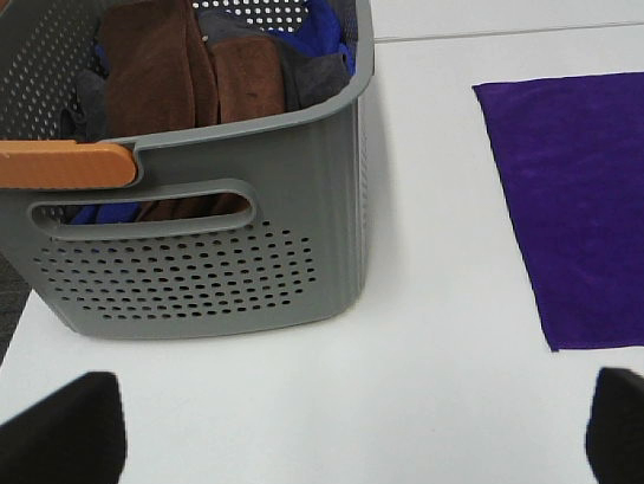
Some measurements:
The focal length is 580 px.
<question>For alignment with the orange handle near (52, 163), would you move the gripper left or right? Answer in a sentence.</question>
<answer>To line up with the orange handle near (52, 163), the gripper must shift left.</answer>
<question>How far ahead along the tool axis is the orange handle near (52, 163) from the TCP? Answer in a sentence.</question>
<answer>The along-axis distance from the fingertips to the orange handle near (52, 163) works out to 18.1 cm.</answer>
